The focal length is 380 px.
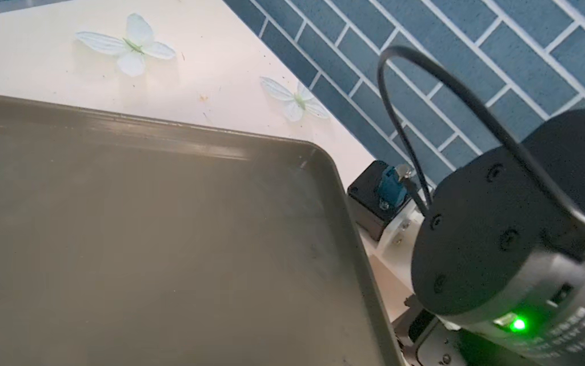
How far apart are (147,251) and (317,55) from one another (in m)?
0.577

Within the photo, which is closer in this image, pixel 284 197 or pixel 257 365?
pixel 257 365

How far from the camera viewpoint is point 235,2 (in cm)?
70.1

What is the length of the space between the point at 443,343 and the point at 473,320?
9.7cm

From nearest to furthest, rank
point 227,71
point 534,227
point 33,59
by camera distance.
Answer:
point 534,227 → point 33,59 → point 227,71

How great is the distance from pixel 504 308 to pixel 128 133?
0.459 ft

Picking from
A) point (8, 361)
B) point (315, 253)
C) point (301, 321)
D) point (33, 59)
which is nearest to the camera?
point (8, 361)

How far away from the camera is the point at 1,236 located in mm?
106

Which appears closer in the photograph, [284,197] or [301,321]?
[301,321]

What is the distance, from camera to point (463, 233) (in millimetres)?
137

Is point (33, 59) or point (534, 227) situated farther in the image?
point (33, 59)

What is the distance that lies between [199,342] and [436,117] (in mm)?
545

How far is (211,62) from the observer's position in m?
0.536

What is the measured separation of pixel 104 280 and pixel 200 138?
2.77 inches

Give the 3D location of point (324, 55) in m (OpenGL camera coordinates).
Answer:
(0.047, 0.185, -0.650)

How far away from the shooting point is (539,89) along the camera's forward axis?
0.512 metres

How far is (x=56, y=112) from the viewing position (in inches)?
5.27

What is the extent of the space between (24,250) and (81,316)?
0.084 ft

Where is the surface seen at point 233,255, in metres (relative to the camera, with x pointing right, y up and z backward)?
(-0.023, -0.026, -0.140)

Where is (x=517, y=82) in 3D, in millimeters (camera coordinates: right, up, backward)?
(274, 111, -521)

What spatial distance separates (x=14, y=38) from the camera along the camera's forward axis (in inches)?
15.64

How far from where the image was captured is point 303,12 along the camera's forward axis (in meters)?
0.642

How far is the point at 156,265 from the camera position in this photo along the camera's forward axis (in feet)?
0.406
